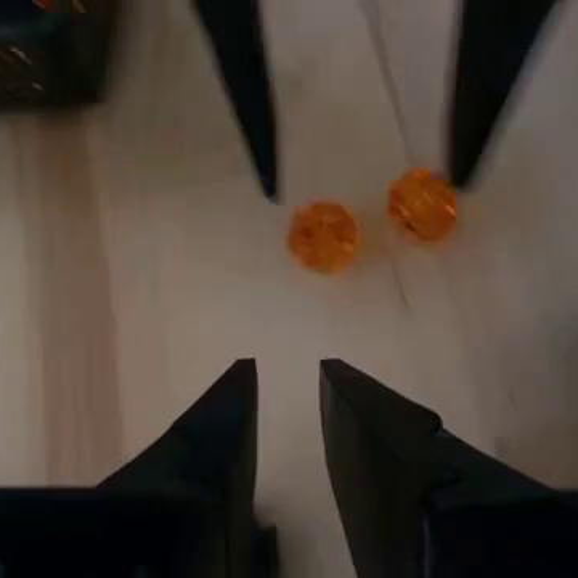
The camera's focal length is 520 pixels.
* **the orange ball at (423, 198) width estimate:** 2.0 cm
